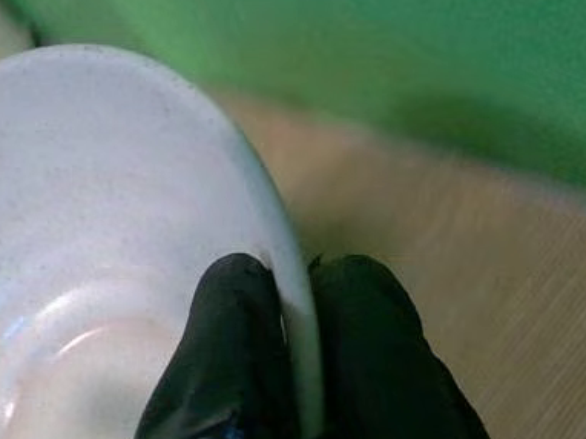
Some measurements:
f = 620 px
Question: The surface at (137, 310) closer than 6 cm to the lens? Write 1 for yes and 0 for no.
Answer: 0

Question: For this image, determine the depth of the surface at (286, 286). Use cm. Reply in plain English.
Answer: About 7.7 cm.

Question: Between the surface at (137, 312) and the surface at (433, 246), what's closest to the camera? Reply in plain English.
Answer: Should be the surface at (137, 312).

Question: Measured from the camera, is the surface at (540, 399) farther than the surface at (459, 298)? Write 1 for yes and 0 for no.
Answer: 0

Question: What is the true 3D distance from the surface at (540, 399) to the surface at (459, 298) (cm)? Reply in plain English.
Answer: I'd say 3.3 cm.

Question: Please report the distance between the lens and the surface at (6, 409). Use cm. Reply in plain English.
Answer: 15.2 cm or so.

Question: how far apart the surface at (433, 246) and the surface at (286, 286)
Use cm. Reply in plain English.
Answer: approx 11.5 cm

